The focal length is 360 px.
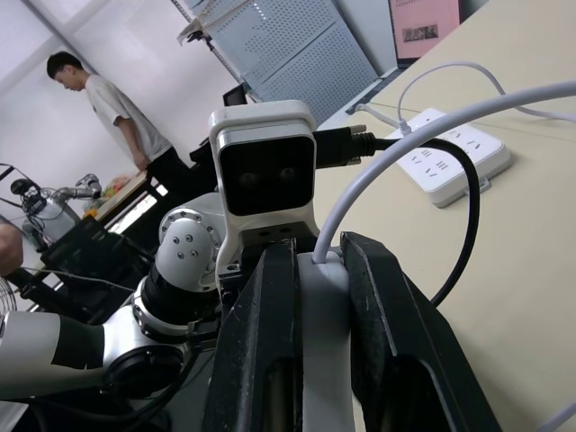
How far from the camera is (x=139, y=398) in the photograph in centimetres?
29.3

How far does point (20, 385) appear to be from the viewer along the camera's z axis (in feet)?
0.872

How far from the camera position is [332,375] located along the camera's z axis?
89 millimetres

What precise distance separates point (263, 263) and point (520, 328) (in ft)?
0.823

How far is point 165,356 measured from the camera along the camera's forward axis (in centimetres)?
28.4

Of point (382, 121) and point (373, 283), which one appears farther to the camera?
point (382, 121)

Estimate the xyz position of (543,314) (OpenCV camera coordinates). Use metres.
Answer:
(0.182, 0.069, 0.246)

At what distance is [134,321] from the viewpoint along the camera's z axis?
296mm

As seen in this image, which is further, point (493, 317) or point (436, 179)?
point (436, 179)

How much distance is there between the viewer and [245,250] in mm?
176

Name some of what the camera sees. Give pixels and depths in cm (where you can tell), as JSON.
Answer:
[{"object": "person", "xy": [118, 118]}, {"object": "switch", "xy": [324, 352], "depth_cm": 8.6}]

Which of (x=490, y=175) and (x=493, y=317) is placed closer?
(x=493, y=317)

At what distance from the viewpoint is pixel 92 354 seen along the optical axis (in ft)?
0.960

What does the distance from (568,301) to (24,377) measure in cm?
39.8

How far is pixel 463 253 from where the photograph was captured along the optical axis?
0.670ft

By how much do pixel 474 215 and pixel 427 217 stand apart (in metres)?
0.197

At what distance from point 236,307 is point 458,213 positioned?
344 mm

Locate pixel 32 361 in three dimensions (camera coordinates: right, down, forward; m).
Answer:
(-0.190, 0.111, 0.266)
